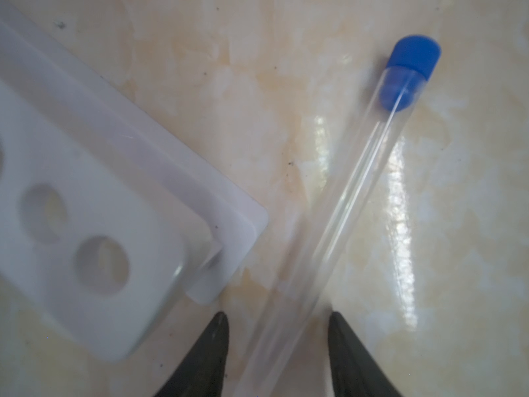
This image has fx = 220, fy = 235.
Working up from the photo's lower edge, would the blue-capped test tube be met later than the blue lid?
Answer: no
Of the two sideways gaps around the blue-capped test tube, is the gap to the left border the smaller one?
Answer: no
